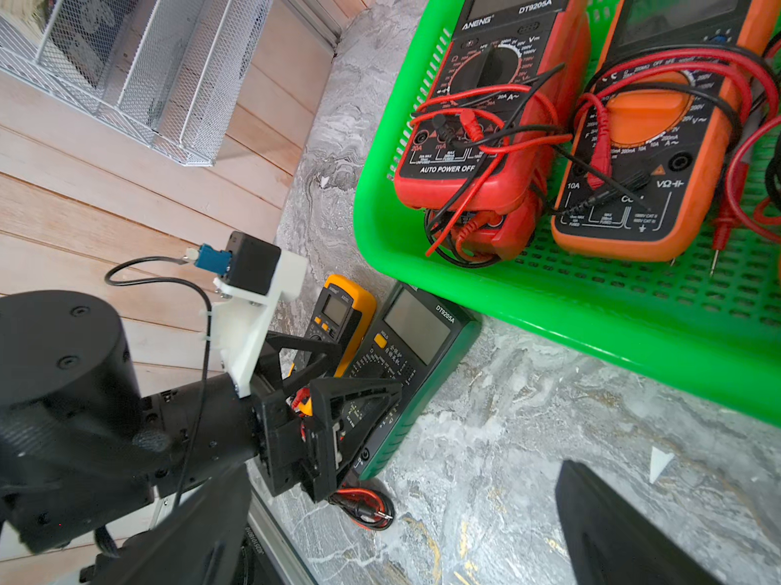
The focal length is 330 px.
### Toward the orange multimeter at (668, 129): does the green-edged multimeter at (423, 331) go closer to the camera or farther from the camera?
closer

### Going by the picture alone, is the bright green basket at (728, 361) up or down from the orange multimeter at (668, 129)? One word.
down

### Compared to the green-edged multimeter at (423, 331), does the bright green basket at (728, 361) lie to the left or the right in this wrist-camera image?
right

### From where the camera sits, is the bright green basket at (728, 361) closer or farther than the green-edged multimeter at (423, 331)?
closer

